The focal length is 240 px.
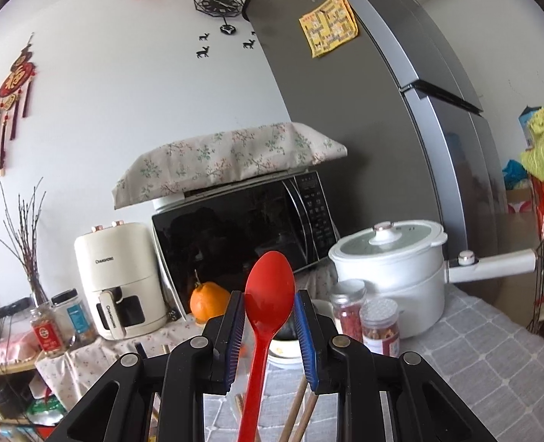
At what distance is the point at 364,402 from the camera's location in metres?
0.045

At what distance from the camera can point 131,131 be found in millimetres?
746

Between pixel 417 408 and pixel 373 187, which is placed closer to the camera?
pixel 417 408

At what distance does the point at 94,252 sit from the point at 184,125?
1.936 ft

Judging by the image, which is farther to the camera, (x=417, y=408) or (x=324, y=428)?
(x=324, y=428)

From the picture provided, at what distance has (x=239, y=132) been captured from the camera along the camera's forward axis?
545 mm

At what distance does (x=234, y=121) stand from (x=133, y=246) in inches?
25.04

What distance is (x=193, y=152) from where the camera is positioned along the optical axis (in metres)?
0.501

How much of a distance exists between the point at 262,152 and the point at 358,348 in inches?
21.31

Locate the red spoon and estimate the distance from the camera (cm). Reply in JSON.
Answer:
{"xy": [269, 285], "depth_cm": 12.0}

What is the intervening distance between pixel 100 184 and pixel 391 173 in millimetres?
972

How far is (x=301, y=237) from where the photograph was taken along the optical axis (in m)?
0.611

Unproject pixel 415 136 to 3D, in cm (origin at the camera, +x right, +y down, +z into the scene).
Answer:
(36.6, -22.2, 49.7)

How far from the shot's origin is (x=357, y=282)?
1.141 feet

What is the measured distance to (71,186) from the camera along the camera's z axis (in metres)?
0.642

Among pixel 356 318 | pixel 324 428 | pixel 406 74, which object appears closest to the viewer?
pixel 324 428

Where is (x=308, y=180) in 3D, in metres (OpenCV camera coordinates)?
(0.097, -0.108, 0.622)

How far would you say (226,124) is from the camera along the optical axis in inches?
35.12
